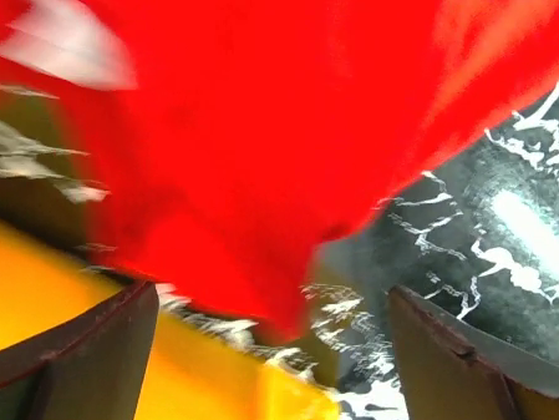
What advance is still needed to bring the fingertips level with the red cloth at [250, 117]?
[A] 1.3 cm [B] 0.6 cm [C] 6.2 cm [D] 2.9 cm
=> D
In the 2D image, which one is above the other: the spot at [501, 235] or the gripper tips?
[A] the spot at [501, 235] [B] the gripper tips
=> A
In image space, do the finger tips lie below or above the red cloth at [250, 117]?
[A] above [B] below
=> B
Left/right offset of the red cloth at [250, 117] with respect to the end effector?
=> left 0.5 cm
